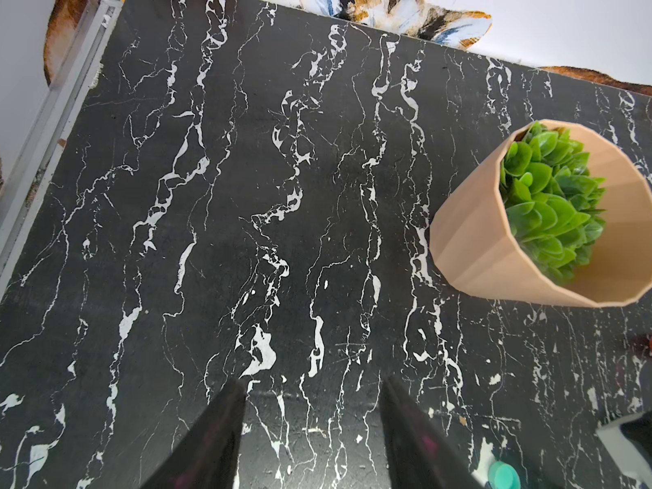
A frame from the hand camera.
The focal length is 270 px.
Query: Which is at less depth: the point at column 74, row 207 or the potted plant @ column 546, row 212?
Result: the potted plant @ column 546, row 212
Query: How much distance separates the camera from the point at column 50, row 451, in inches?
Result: 8.3in
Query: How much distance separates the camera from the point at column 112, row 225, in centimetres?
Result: 25.7cm
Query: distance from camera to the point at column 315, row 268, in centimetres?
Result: 28.1cm
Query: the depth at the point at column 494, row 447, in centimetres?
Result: 27.1cm
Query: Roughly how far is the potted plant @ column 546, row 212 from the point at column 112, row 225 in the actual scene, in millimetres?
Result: 364mm
